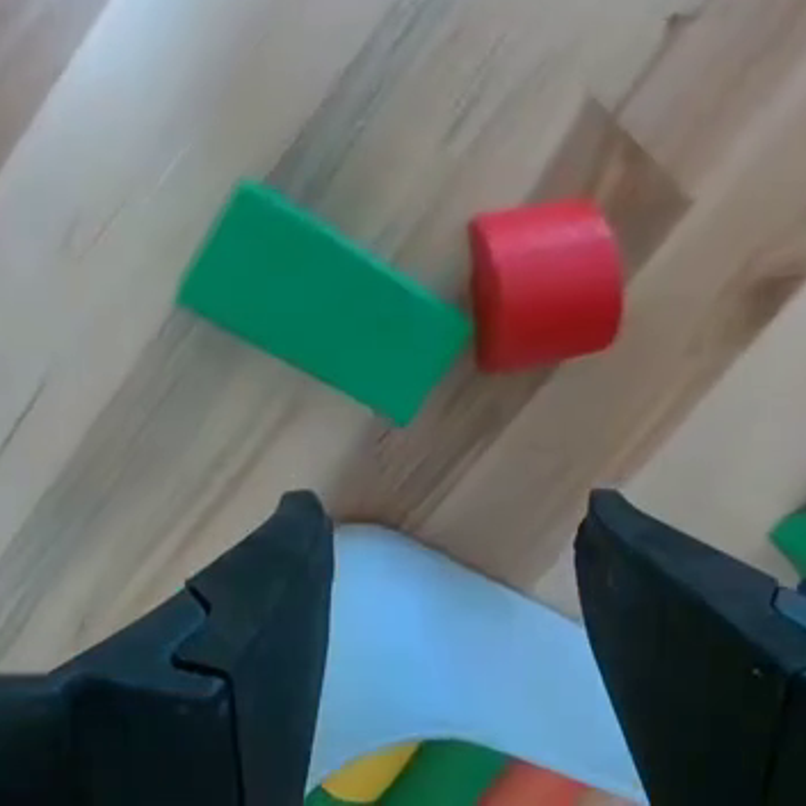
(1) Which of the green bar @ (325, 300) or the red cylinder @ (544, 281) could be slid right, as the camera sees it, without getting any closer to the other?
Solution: the red cylinder
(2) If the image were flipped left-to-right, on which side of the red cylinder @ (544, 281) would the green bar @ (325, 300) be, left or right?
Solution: right
